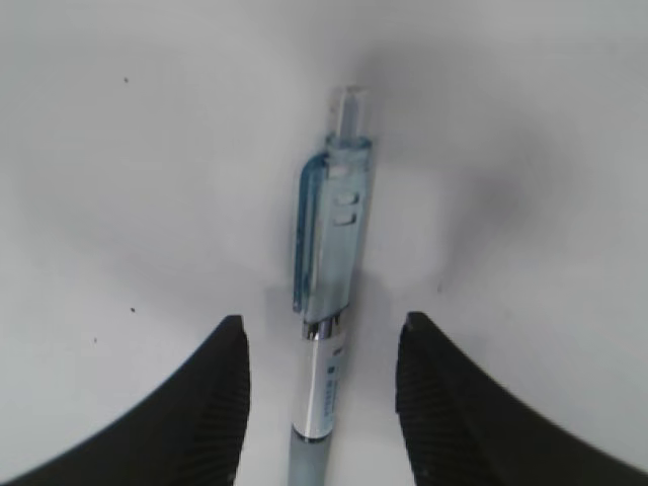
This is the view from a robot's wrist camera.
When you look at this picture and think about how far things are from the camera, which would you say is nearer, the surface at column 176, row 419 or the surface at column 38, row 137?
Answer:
the surface at column 176, row 419
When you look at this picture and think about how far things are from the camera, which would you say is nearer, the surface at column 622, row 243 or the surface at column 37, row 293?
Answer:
the surface at column 622, row 243
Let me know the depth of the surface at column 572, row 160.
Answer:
approx. 4.5 inches
